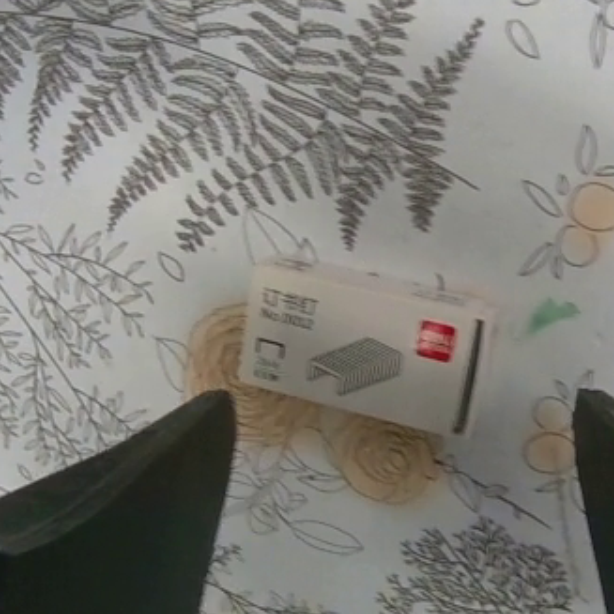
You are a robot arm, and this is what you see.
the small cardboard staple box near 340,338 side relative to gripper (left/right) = left
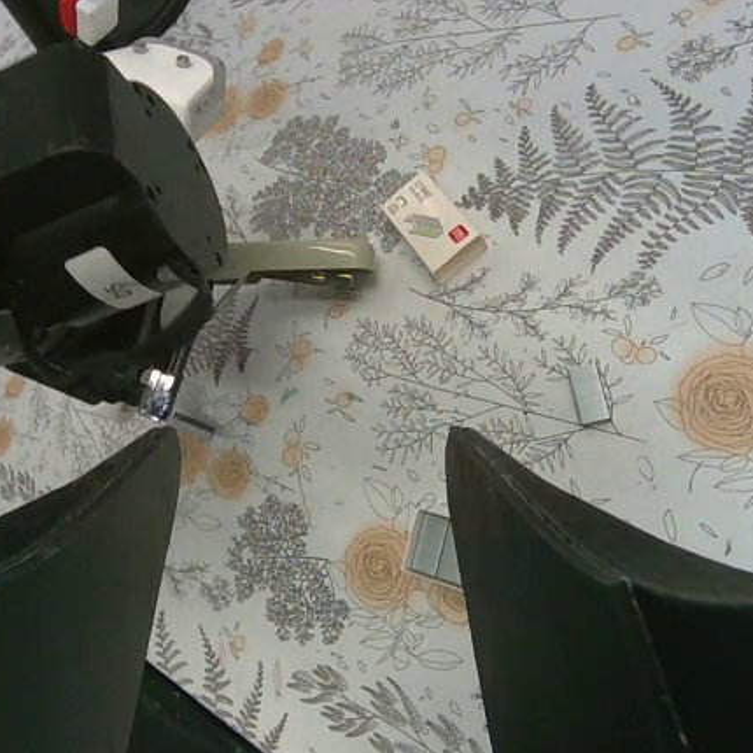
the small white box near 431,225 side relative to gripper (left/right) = right
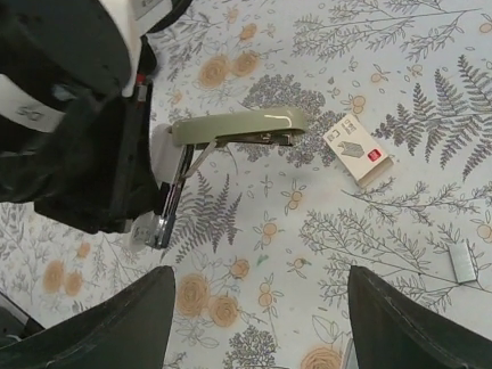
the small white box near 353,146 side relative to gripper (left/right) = right
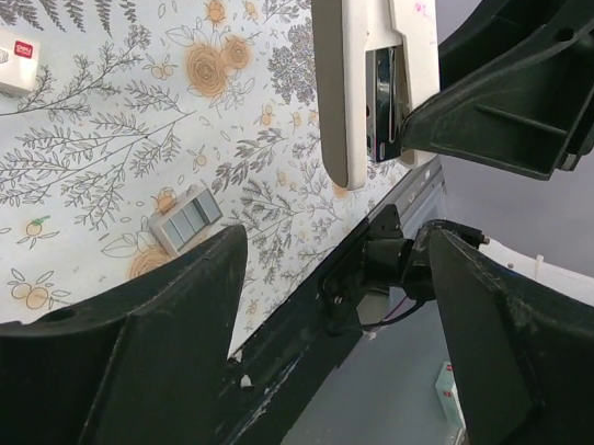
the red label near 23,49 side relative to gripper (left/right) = left
